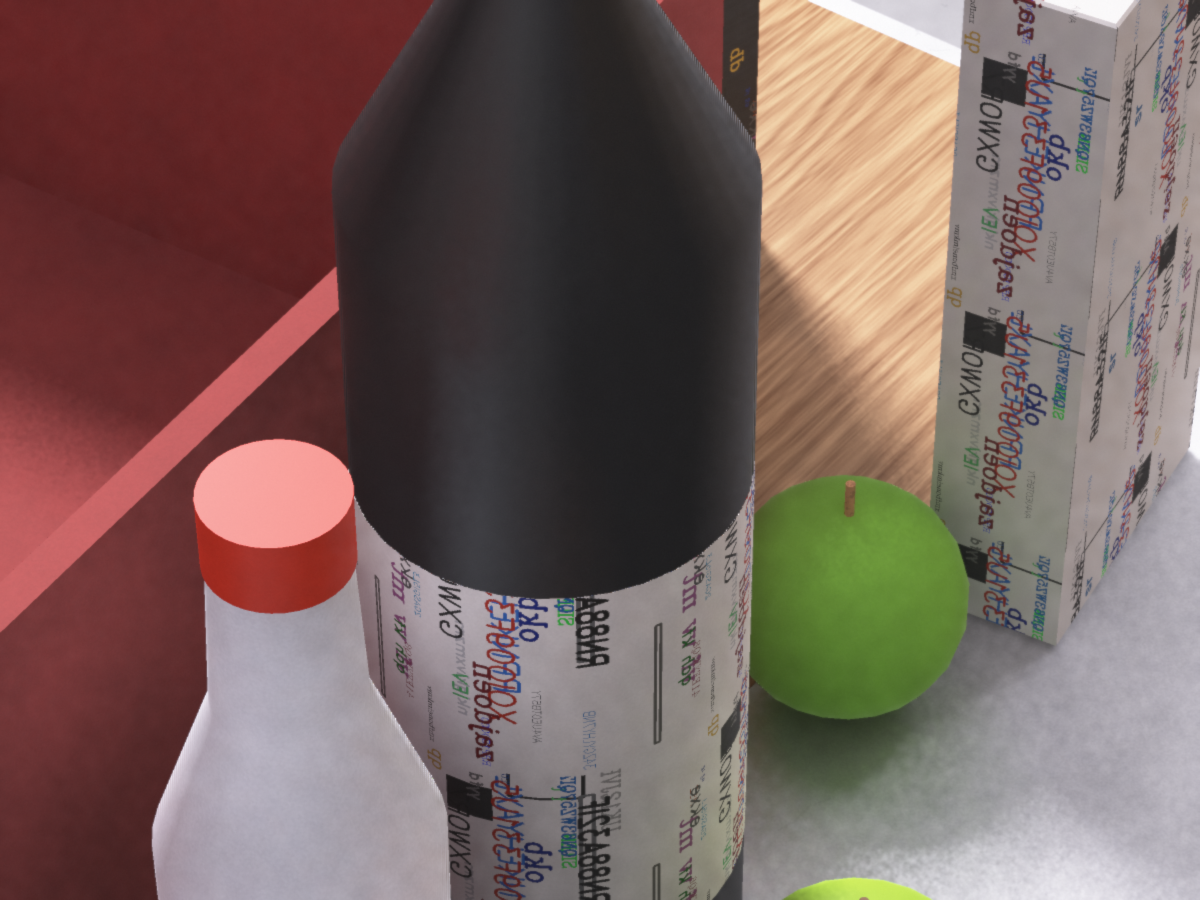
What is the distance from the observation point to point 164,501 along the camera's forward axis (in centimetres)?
86.7

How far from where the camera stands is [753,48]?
114.6cm

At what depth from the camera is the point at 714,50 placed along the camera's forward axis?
102.4 cm

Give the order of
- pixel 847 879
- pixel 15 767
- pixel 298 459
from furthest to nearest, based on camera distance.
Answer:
pixel 847 879, pixel 15 767, pixel 298 459

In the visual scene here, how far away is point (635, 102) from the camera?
31.51 inches

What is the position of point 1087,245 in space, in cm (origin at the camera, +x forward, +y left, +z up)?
(97.5, -11.6, 4.9)

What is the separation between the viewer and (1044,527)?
1.040 meters

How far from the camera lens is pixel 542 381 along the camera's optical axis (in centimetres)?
81.6

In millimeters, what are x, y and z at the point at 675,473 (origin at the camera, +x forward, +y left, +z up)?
(844, -16, -5)

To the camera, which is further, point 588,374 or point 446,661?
point 446,661

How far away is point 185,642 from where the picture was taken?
2.946ft

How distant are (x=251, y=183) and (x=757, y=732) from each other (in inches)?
8.90

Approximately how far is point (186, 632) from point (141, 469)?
0.159ft

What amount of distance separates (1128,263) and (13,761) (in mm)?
314

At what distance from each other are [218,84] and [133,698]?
28.7 centimetres

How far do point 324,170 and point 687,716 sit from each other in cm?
28.2

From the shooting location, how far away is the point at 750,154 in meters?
0.835

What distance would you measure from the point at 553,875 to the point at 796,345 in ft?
0.910

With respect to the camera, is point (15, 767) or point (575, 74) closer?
point (575, 74)

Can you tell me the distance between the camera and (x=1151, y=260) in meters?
1.022

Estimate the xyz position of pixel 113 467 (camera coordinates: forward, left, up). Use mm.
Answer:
(1113, 132, -5)

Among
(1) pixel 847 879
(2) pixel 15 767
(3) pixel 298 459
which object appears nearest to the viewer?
(3) pixel 298 459
